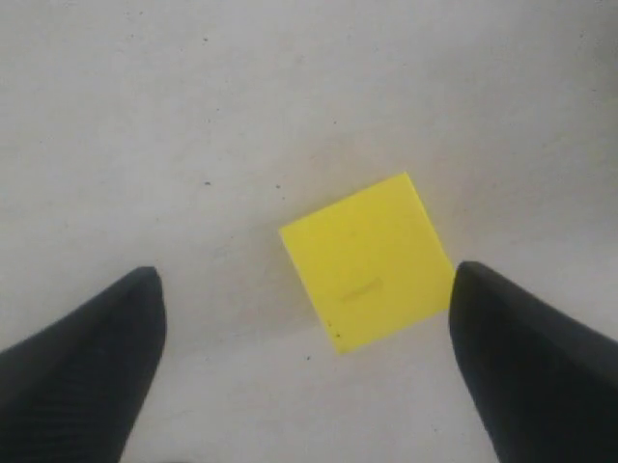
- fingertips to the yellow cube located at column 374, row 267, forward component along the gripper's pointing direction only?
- The yellow cube located at column 374, row 267: 0.071 m.
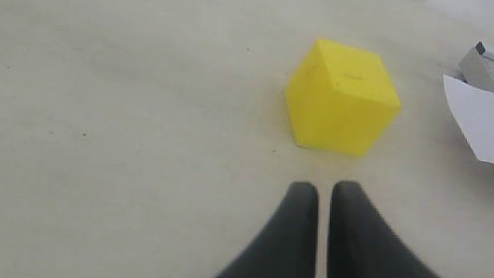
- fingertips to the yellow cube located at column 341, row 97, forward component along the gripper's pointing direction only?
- The yellow cube located at column 341, row 97: 0.239 m.
